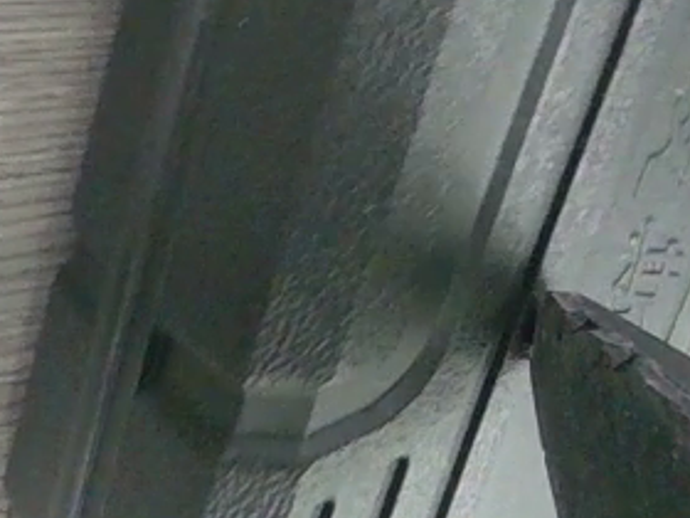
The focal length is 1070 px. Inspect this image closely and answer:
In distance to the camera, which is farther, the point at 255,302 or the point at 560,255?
the point at 560,255

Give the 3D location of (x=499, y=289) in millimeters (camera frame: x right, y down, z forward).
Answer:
(20, 4, 146)

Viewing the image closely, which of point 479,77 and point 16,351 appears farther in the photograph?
point 16,351

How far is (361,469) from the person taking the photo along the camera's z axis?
144 mm

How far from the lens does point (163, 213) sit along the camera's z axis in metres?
0.127

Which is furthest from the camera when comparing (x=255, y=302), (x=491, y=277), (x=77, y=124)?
(x=77, y=124)

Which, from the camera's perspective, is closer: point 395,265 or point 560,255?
point 395,265

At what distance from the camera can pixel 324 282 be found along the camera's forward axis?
125 mm

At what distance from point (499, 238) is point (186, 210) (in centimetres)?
4.2

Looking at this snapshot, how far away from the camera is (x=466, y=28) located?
12.1 centimetres

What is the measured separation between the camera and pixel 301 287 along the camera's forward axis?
123mm

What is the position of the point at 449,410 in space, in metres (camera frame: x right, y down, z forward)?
(0.014, 0.021, 0.150)

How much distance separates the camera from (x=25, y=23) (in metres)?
0.158

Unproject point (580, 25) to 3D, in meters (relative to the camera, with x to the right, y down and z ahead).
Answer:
(0.029, -0.029, 0.134)

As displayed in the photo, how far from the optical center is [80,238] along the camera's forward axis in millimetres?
174

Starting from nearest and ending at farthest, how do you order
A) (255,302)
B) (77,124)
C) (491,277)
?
(255,302) < (491,277) < (77,124)

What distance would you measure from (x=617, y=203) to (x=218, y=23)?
67mm

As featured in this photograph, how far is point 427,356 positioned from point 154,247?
39 mm

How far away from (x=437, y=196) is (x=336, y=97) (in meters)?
0.022

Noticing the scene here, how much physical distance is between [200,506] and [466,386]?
0.136ft

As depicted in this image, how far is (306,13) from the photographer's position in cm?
11.4

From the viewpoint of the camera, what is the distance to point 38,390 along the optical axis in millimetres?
175

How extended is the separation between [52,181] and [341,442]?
68 mm
